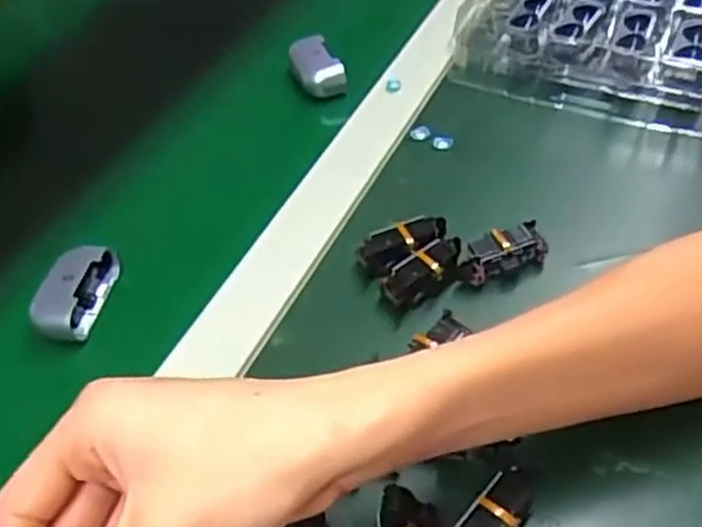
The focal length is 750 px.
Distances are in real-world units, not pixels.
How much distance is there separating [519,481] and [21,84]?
1034mm

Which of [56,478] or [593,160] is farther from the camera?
[593,160]

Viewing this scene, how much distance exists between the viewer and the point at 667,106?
0.494m

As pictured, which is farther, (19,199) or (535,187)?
(19,199)

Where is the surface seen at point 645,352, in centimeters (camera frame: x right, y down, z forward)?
(11.7, 3.5, 29.6)

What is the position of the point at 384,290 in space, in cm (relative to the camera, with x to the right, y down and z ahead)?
(1.8, 1.4, 40.6)

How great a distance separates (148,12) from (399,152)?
0.847m

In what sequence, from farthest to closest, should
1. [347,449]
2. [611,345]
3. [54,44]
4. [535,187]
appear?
[54,44] → [535,187] → [611,345] → [347,449]

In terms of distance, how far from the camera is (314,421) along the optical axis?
0.811 feet

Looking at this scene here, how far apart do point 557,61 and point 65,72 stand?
876 millimetres

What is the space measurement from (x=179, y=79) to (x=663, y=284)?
1121 millimetres

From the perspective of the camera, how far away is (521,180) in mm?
508

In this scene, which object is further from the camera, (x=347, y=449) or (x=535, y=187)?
(x=535, y=187)

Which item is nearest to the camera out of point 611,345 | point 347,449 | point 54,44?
point 347,449

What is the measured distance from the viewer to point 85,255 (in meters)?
0.434

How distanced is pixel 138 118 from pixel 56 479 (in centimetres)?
110.8

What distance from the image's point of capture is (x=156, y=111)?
1.310 metres

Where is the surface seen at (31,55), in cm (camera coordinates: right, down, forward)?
(-45.7, -29.7, 110.7)

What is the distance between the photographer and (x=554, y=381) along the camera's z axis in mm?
284

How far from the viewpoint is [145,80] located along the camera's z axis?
4.134 feet

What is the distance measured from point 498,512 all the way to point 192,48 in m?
1.108

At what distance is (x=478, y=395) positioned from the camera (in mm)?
270

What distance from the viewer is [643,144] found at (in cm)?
50.1
